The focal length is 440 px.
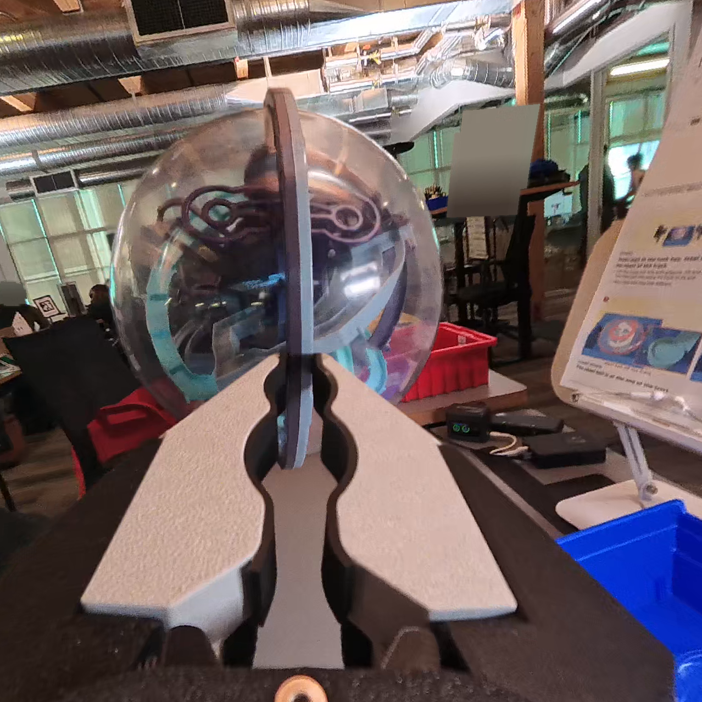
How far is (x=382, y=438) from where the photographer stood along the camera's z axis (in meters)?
0.10

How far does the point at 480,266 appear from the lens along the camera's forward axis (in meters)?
4.28

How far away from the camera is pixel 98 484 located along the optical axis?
0.248 ft

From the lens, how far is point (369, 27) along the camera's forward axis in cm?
366.9

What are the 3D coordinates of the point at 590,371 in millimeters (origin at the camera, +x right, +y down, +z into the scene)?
(285, 34, 582)

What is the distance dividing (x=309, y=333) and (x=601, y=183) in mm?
6361

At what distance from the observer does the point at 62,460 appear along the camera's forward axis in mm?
2921

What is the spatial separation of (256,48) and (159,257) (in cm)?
401.8

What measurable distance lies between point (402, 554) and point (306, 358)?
0.08 m

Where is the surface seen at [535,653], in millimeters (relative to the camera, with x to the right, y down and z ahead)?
(24, 41, 57)

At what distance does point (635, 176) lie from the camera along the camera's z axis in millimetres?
5371

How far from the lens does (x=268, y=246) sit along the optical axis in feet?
0.49

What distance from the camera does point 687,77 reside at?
1.913 feet

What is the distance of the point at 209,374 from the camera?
15.5 centimetres

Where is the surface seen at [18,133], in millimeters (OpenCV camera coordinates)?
(-3809, -2405, 4884)
